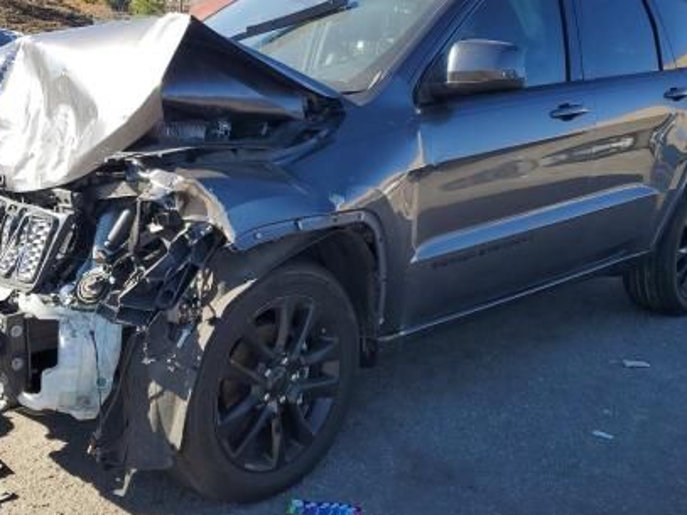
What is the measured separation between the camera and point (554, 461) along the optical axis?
149 inches

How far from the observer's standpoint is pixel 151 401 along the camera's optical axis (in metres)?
2.88

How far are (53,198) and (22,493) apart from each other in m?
1.13

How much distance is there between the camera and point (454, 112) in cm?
381

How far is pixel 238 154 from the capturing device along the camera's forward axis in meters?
3.13

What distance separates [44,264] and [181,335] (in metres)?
0.52

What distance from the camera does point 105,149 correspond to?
2971 millimetres

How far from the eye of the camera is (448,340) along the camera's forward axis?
5.07 meters

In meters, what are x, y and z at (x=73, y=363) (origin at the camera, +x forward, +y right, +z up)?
(2.78, -0.87, -0.34)

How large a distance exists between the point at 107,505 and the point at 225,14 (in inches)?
107

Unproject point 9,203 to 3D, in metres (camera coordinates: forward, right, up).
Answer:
(3.13, -1.21, 0.20)

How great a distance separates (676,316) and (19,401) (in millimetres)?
4317

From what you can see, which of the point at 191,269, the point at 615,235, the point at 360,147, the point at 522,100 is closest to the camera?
the point at 191,269

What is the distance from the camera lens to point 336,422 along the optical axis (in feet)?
11.6

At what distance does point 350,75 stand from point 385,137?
40cm

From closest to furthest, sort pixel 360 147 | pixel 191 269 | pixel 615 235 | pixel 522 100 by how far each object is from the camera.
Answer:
1. pixel 191 269
2. pixel 360 147
3. pixel 522 100
4. pixel 615 235

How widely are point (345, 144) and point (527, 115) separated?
3.88 ft

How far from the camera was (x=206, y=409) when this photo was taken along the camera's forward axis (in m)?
2.96

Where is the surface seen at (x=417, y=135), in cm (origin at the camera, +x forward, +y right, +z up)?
(362, 30, 50)

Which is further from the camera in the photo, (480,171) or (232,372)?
(480,171)

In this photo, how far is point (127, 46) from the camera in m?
3.18

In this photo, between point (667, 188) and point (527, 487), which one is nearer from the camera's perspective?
point (527, 487)
